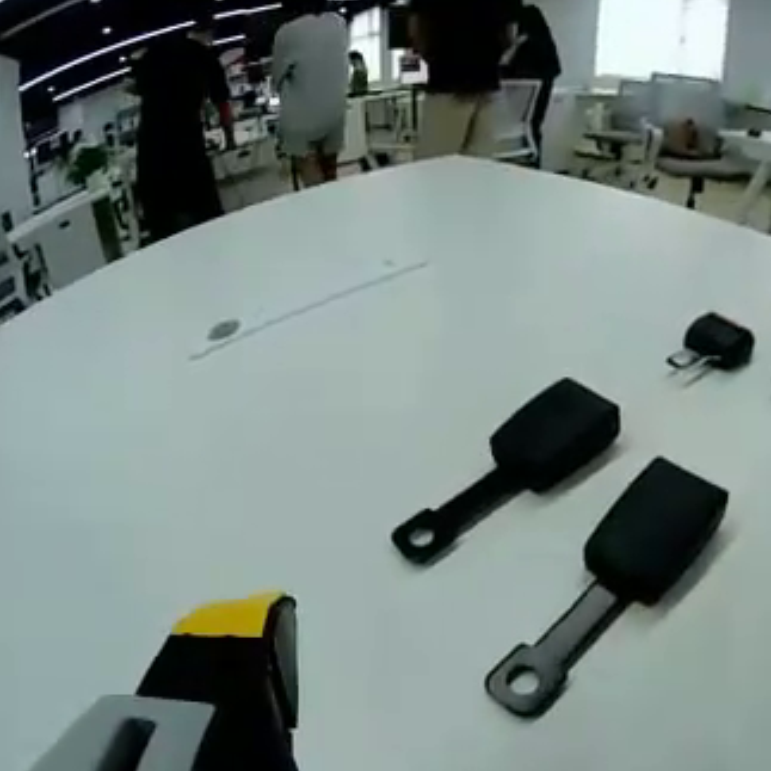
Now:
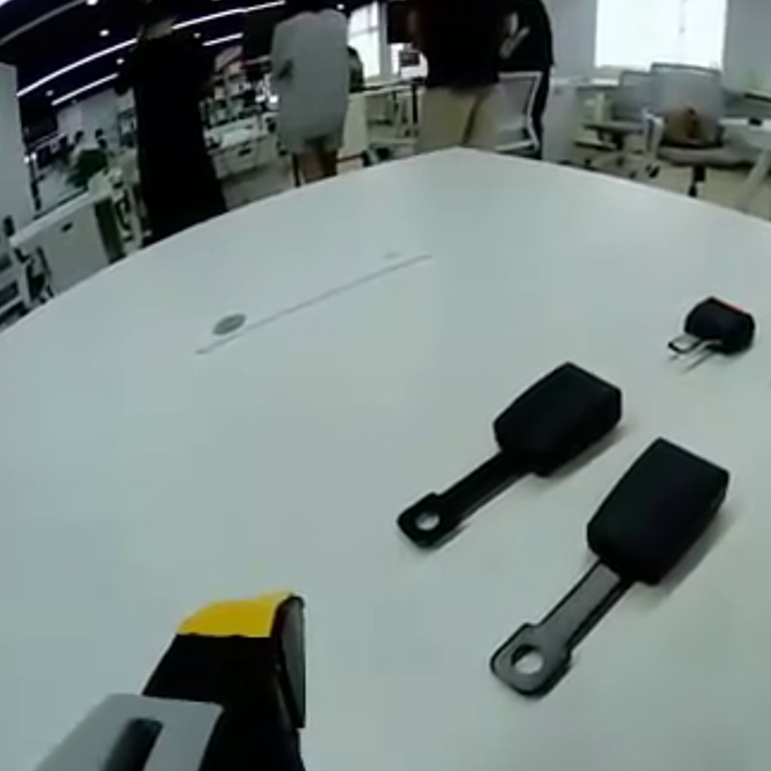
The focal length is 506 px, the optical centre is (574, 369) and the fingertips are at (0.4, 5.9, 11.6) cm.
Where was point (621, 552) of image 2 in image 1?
[618, 572]
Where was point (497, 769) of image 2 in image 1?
out of view
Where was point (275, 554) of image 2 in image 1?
[267, 559]
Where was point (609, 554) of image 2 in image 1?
[606, 574]
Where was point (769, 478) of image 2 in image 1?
[767, 496]
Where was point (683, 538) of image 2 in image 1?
[681, 557]
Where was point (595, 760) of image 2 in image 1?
out of view
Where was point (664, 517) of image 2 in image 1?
[661, 537]
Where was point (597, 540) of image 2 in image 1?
[594, 559]
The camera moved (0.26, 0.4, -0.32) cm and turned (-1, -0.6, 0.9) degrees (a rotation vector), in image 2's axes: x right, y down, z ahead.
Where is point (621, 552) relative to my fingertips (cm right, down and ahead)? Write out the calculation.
Match in image 1: (618, 572)
Lens distortion: small
Without the rotation = (618, 572) rotated by (1, 0.6, -0.9) degrees = (626, 561)
Shift in y = 561 - 552 = 9 px, too small to triangulate
Depth: about 23.3 cm
Right of the camera: about 2.3 cm
Down from the camera: about 8.8 cm
Offset = (right, down, depth) - fingertips = (2.3, 8.8, 23.3) - (0.4, 5.9, 11.6) = (1.9, 2.9, 11.7) cm
Is that point where the fingertips would close? no
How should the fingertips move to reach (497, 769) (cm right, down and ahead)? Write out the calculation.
Match in image 1: out of view, so can't triangulate
Depth: about 16.0 cm
Right of the camera: about -3.2 cm
Down from the camera: about 16.6 cm
Offset = (right, down, depth) - fingertips = (-3.2, 16.6, 16.0) - (0.4, 5.9, 11.6) = (-3.6, 10.7, 4.4) cm
Is that point where the fingertips would close? no
